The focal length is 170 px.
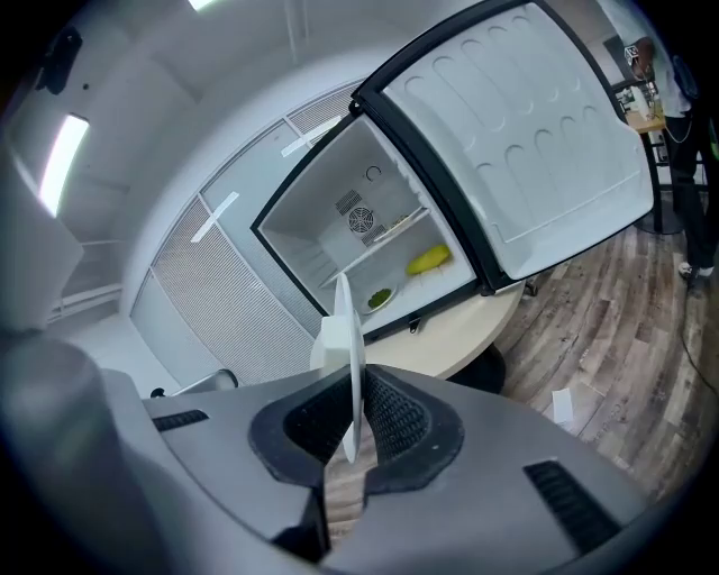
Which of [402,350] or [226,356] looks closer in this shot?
[402,350]

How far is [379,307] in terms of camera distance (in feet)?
1.659

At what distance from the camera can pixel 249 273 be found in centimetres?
134.5

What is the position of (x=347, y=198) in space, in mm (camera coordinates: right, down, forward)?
(-43, -277, 510)

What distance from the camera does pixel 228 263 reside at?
4.304ft

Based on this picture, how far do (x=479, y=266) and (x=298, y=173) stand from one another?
1.391ft

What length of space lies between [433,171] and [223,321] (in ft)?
6.467

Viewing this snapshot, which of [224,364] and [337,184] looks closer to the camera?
[337,184]

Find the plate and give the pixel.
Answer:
(354, 337)

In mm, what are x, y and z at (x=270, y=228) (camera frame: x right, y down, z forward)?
(-249, -153, 421)

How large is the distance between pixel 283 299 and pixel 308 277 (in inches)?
43.04

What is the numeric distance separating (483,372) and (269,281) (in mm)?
1682

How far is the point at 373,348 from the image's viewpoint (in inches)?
18.29

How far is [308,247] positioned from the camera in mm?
531

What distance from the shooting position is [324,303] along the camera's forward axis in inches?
18.30

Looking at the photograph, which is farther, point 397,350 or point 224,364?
point 224,364

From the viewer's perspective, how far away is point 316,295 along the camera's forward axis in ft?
1.492

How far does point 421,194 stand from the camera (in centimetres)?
31.1
